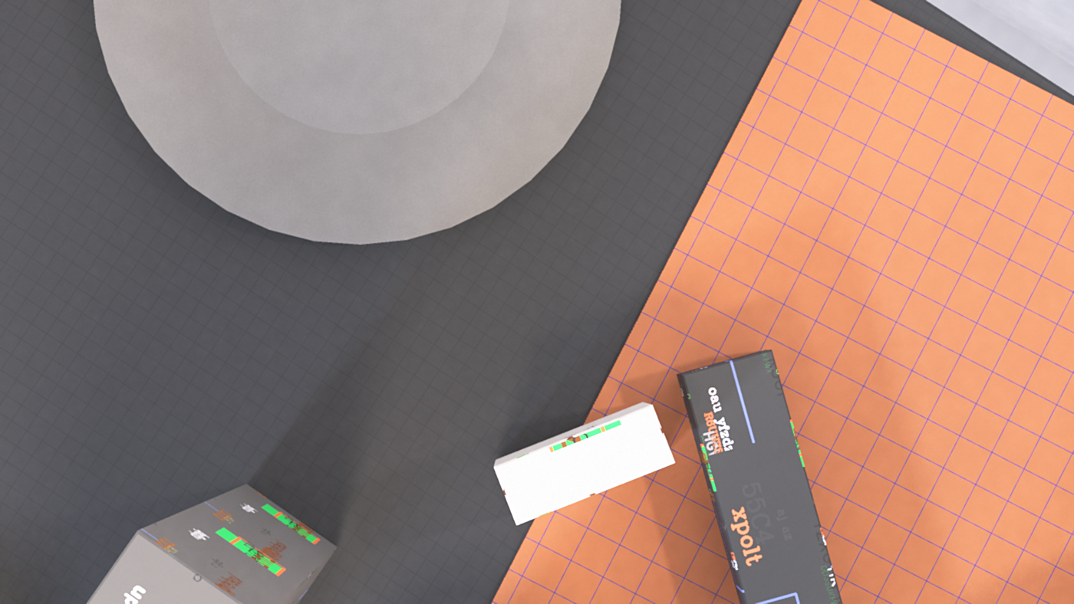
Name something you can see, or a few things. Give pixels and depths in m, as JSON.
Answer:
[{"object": "box", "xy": [583, 462], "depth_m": 0.941}]

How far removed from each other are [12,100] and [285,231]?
0.474 ft

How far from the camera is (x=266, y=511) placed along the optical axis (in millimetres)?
971

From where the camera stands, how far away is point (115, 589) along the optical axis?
72.3 centimetres

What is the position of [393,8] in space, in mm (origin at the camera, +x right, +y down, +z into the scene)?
(-67, -137, 1018)

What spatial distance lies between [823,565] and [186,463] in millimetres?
297

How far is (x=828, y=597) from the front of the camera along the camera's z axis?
3.204 ft

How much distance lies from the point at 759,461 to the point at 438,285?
17.1 cm

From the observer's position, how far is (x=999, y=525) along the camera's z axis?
39.97 inches

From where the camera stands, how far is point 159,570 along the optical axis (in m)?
0.724

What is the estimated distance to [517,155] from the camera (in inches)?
39.66

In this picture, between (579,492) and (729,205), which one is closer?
(579,492)

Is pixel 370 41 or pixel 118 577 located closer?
pixel 118 577

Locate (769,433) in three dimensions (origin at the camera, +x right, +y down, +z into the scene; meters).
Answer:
(0.104, 0.059, 0.979)

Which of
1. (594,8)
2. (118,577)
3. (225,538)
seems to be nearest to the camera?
(118,577)

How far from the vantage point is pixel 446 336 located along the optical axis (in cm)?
101.8

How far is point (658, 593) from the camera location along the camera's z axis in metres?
1.013

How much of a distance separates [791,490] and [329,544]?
213 mm
